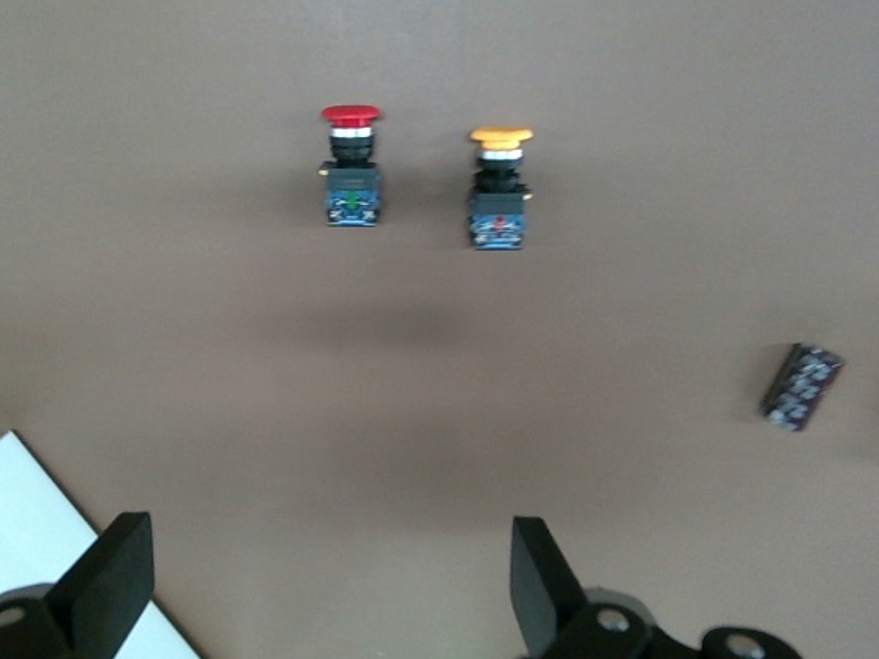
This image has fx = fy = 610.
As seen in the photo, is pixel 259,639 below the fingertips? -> Yes.
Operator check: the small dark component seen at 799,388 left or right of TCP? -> For the small dark component seen at 799,388, it's right.
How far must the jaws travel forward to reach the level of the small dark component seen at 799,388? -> Looks like 0.279 meters.
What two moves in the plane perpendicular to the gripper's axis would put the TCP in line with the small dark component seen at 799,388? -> To center the small dark component seen at 799,388 on the tool axis, the gripper moves 0.325 meters to the right and 0.032 meters down.
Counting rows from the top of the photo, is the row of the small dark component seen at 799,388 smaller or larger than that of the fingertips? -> The row number is smaller for the small dark component seen at 799,388.
